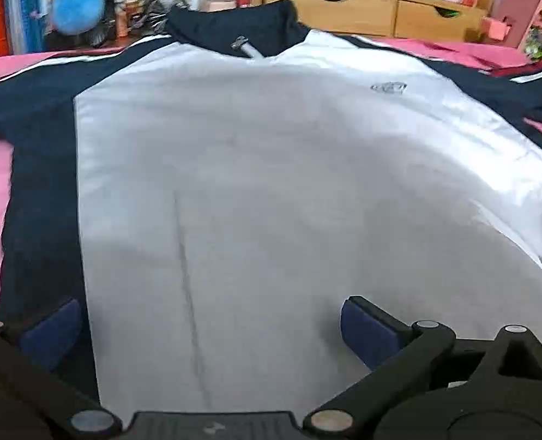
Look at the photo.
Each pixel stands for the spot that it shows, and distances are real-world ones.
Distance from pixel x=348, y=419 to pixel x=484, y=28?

29.2 inches

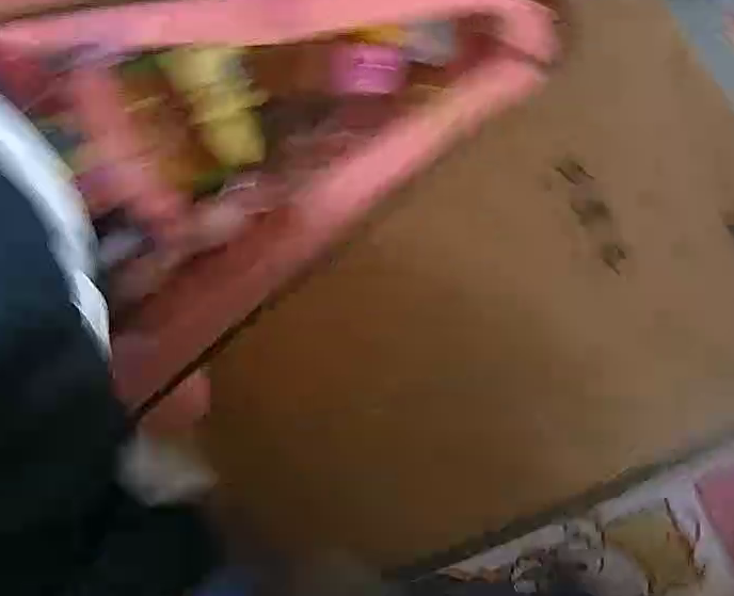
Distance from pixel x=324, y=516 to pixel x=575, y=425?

3.9 inches

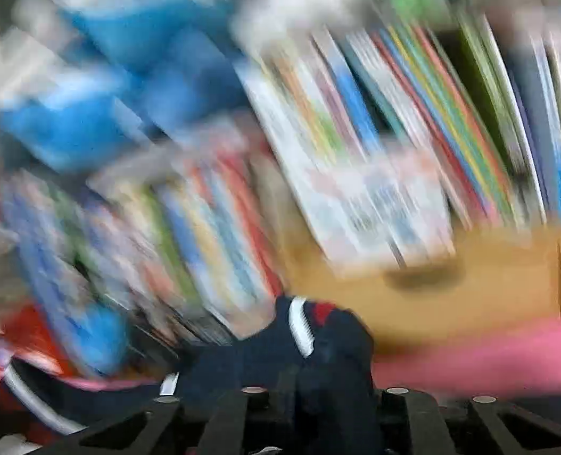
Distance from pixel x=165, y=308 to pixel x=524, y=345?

15.1 inches

